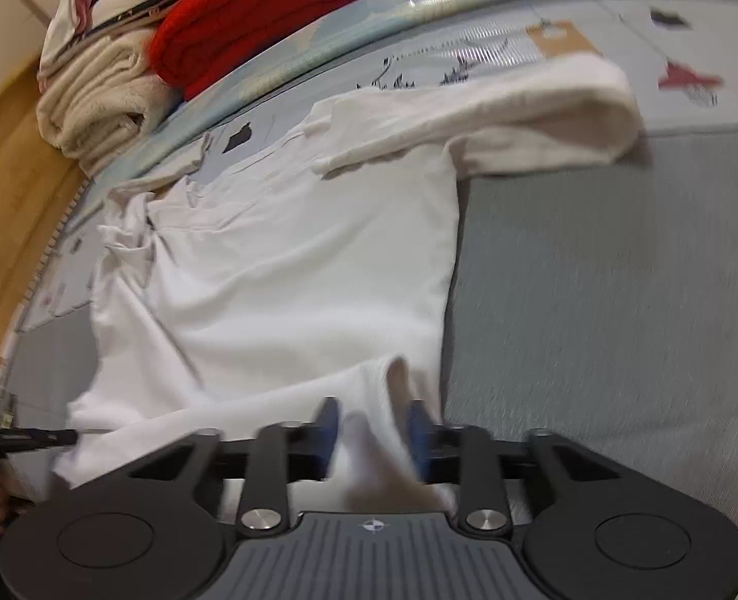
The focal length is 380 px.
| the folded cream blanket at column 97, row 97 distance to camera | 77.3 cm |
| the spot at column 375, row 126 distance to camera | 31.7 cm |
| the red blanket at column 256, row 21 distance to camera | 65.4 cm |
| the spot at column 658, row 553 distance to camera | 3.7 cm |
| the spot at column 243, row 27 distance to camera | 66.4 cm |
| the spot at column 360, row 67 distance to camera | 44.1 cm |
| closer to viewer the spot at column 219, row 139 vs the spot at column 648, row 414 | the spot at column 648, row 414 |
| the spot at column 254, row 242 depth estimate | 33.3 cm |
